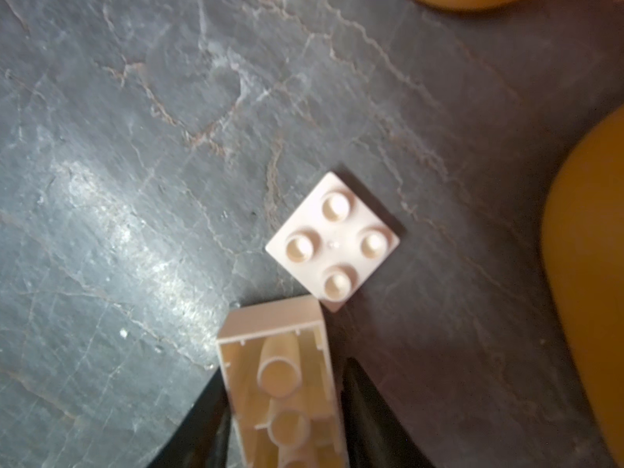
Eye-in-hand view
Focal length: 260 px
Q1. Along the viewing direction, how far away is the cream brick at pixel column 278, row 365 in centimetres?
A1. 8.0 cm

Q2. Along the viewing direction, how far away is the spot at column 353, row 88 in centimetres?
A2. 8.9 cm

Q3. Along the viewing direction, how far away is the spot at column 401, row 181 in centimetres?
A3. 9.6 cm

